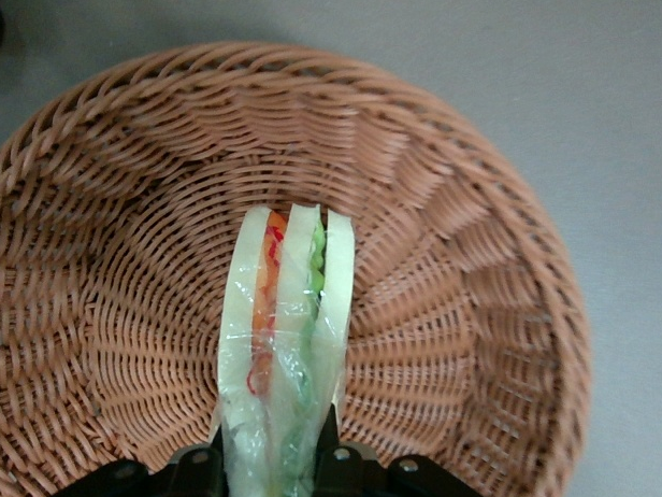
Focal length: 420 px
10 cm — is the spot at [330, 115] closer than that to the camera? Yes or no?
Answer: no
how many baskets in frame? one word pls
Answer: One
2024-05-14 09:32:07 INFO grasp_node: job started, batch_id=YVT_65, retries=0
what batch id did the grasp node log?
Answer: The logged batch id is YVT_65.
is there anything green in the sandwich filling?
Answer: Yes, there is.
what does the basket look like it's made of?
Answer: Woven wicker or rattan
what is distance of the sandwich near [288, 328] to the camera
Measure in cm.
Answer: 15.3 cm
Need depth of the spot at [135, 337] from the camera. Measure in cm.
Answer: 21.8 cm
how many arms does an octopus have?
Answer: An octopus has eight arms.
